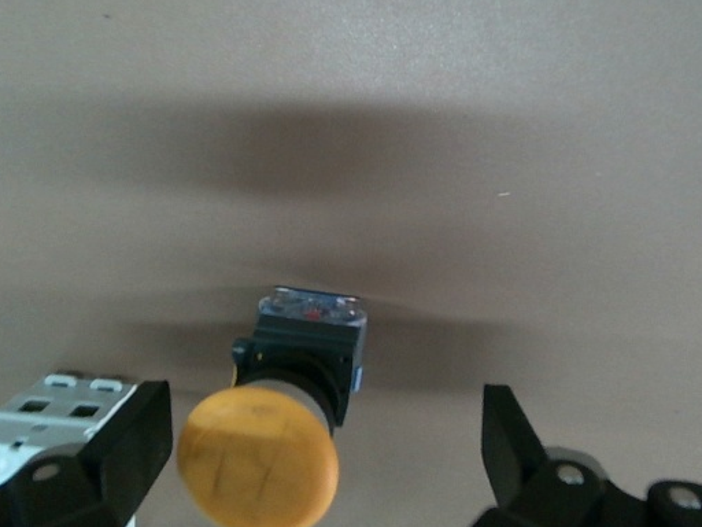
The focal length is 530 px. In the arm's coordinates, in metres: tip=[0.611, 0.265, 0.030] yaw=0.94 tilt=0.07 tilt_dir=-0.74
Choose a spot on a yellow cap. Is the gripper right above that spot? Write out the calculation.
Yellow cap: at (259, 460)
Where the gripper would land: (331, 398)
Offset right in the image ≈ -0.013 m
Offset up in the image ≈ 0.010 m (measured parallel to the ground, though from here the point appears below the landing spot)
Image right, in the arm's axes = (cos(yaw), sin(yaw)) = (cos(0.94), sin(0.94)) = (0.590, 0.808)
Image up, in the arm's axes = (-sin(yaw), cos(yaw)) = (-0.808, 0.590)
Move = offset right × image right + offset up × image up = -0.013 × (0.590, 0.808) + 0.010 × (-0.808, 0.590) = (-0.016, -0.005) m
Target = tip + move = (0.611, 0.265) + (-0.016, -0.005) = (0.595, 0.260) m
Length of the move = √((-0.016)² + (-0.005)²) = 0.017 m
Lined up (within 0.02 m)? 0.017 < 0.02, so yes
